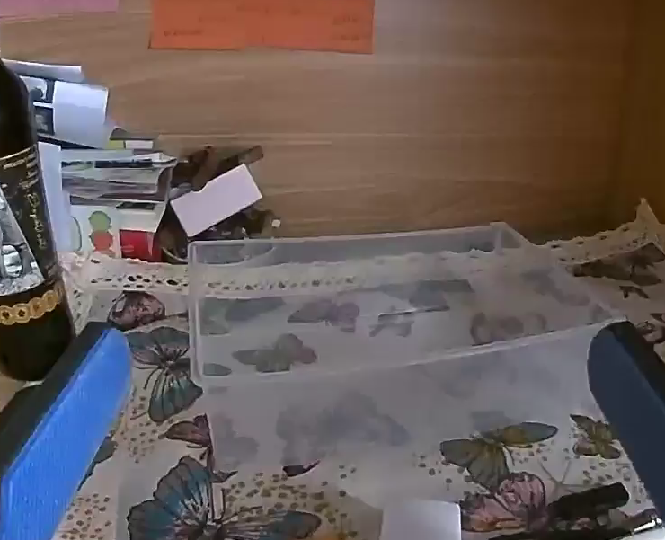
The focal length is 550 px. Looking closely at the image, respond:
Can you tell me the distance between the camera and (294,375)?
0.883ft

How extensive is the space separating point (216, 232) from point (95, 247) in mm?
107

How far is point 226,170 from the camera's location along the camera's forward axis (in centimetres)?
44.1

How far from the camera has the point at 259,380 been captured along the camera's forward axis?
10.33 inches

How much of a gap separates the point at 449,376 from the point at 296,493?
0.483ft

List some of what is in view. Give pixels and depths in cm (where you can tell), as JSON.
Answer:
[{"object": "white cube", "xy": [421, 529], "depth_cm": 22.7}, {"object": "clear plastic bin", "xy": [361, 300]}, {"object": "dark wine bottle", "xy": [6, 183], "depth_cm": 28.8}, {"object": "black clip", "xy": [577, 507], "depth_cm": 26.7}, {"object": "butterfly cloth", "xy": [217, 525], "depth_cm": 26.0}]

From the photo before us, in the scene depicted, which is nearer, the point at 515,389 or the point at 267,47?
the point at 515,389

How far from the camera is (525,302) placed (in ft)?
1.534

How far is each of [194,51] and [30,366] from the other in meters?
0.297

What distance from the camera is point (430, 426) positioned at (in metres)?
0.332

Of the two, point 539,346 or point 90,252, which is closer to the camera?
point 539,346

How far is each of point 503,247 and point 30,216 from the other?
1.155 ft

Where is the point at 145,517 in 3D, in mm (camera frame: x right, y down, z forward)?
(-97, 132, 257)

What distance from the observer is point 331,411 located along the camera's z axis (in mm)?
342

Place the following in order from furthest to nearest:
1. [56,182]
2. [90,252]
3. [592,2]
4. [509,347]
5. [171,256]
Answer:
[592,2]
[171,256]
[90,252]
[56,182]
[509,347]

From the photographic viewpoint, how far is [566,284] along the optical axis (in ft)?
1.179

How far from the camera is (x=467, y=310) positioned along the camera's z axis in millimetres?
459

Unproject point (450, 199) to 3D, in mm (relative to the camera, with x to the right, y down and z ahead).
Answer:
(125, -73, 574)
